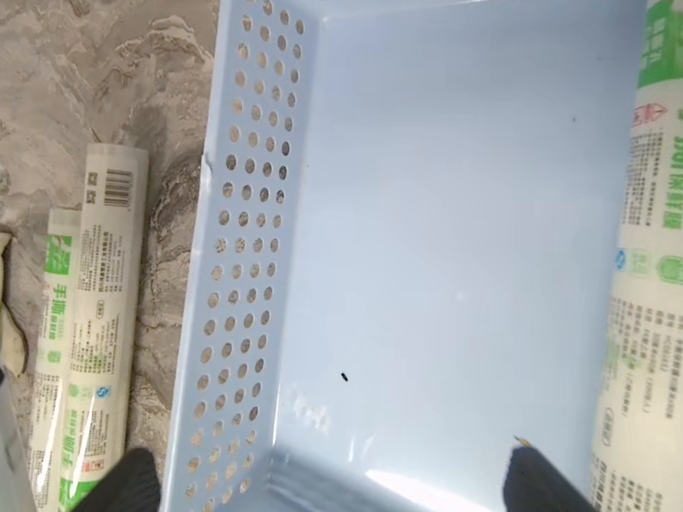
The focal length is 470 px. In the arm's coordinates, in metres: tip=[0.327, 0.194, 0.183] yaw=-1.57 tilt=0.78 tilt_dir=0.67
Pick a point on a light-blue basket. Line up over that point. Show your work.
Light-blue basket: at (414, 179)
Spot straight below the gripper: (513, 356)
Offset right in the picture: about -0.052 m
Offset up in the picture: about 0.090 m
Picture right, in the arm's axes = (cos(yaw), sin(yaw)) = (cos(-1.57), sin(-1.57)) = (0.001, -1.000)
Picture up, in the arm's axes = (-sin(yaw), cos(yaw)) = (1.000, 0.001)
Move = offset right * picture right + offset up * picture up = -0.052 * (0.001, -1.000) + 0.090 * (1.000, 0.001) = (0.090, 0.052) m
New position = tip + move = (0.327, 0.194) + (0.090, 0.052) = (0.417, 0.246) m
Length of the move = sqrt(0.090^2 + 0.052^2) = 0.104 m
Lined up to begin with (within 0.02 m)? 0.104 >= 0.02, so no
